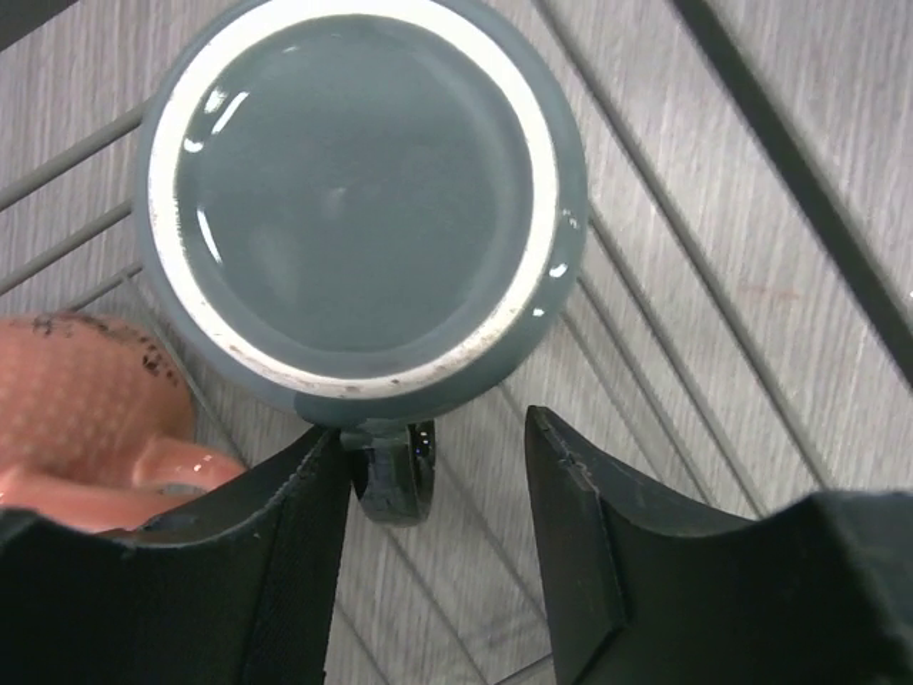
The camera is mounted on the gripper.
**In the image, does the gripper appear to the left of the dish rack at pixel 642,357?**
Yes

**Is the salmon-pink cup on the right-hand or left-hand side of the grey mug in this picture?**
left

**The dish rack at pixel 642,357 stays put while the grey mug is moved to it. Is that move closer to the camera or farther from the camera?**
farther

